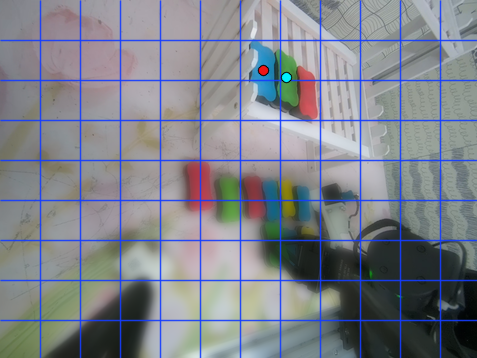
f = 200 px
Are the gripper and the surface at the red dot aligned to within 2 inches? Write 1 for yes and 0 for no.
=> 0
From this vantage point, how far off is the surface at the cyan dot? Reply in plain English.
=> Close to 10.3 inches.
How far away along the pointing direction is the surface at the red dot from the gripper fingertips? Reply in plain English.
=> About 8.1 inches along the axis.
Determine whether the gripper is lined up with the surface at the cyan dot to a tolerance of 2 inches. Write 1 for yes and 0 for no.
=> 0
